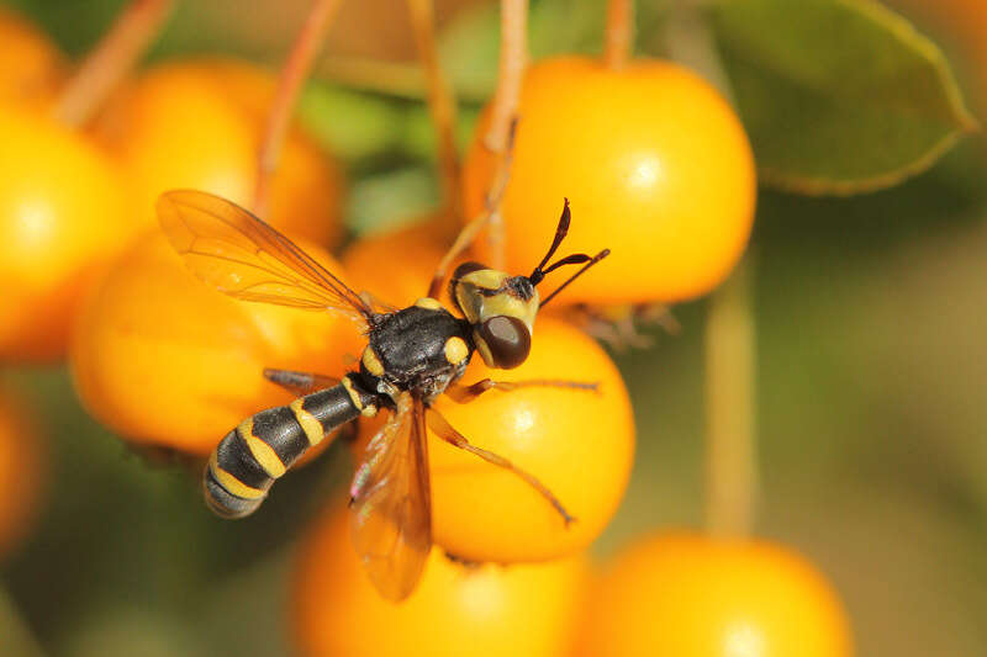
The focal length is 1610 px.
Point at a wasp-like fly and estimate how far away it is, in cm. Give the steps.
Position in the image: (376, 386)
Opposite edges: (162, 197), (569, 519)
Apparent span = √((569 − 162)² + (519 − 197)²) = 519 px
Actual span ≈ 1.7 cm
Distance from the camera = focal length × actual span ÷ apparent span = 1610 × 1.7 ÷ 519 = 5.3 cm
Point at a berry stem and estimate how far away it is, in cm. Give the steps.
Position in the image: (730, 409)
Opposite edges: (728, 535), (738, 266)
Apparent span = √((738 − 728)² + (535 − 266)²) = 269 px
Actual span ≈ 1.0 cm
Distance from the camera = focal length × actual span ÷ apparent span = 1610 × 1.0 ÷ 269 = 6.0 cm
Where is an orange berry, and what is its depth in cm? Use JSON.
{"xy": [191, 351], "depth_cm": 4.9}
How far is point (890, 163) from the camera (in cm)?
5.3
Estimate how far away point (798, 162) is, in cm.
5.6
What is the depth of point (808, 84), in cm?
5.6
